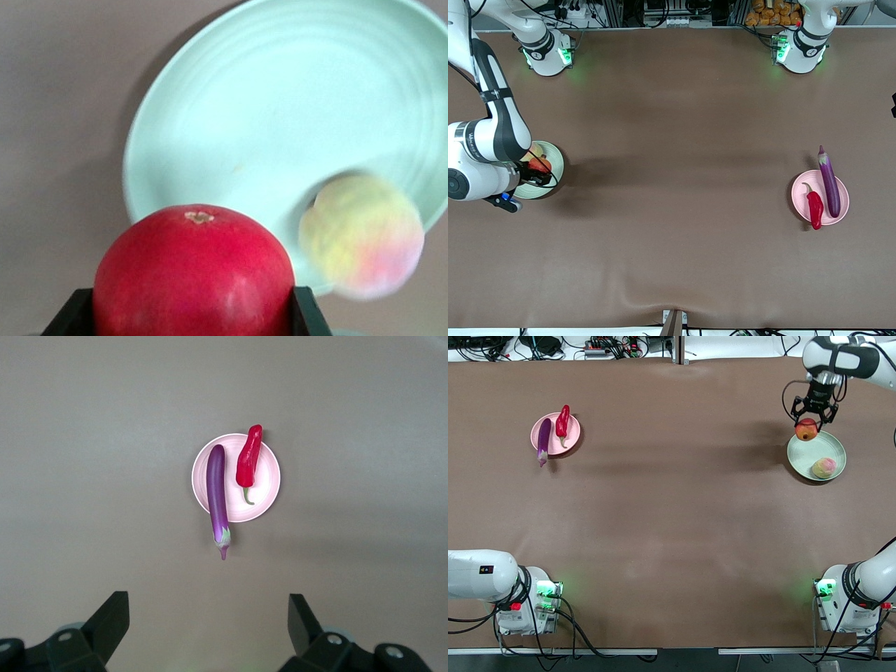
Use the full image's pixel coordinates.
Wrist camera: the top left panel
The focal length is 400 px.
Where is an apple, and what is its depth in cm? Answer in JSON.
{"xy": [194, 288], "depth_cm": 11.7}
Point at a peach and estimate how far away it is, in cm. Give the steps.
Pixel: (361, 236)
Endpoints: (313, 203), (413, 272)
Apparent size = sqrt((413 - 313)**2 + (272 - 203)**2) = 121 px
Physical size ~ 7.2 cm
Depth = focal length * physical size / apparent size = 400 * 7.2 / 121 = 23.8 cm
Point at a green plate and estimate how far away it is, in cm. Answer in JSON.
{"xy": [300, 92], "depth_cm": 23.9}
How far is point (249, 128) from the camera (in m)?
0.246
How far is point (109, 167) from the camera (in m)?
0.252
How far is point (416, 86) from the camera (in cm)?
24.2
